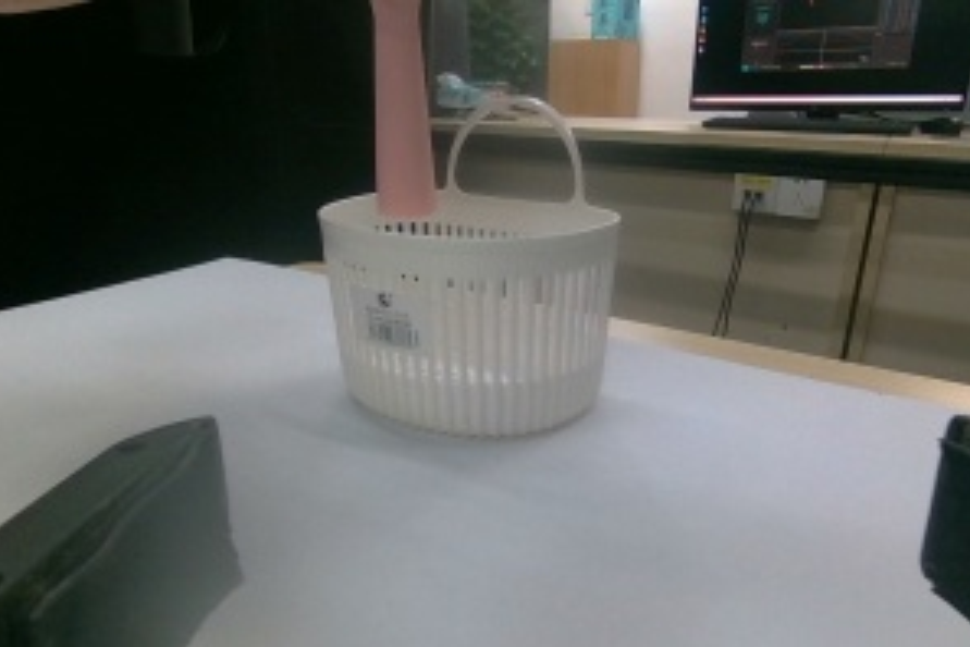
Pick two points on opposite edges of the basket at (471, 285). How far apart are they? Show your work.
Real size ≈ 14.4 cm
Edges: (330, 294), (614, 250)
Size in the image = √((614 − 330)² + (294 − 250)²) = 287 px
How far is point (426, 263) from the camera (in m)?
0.314
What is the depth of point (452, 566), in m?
0.262
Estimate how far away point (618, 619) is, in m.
0.235
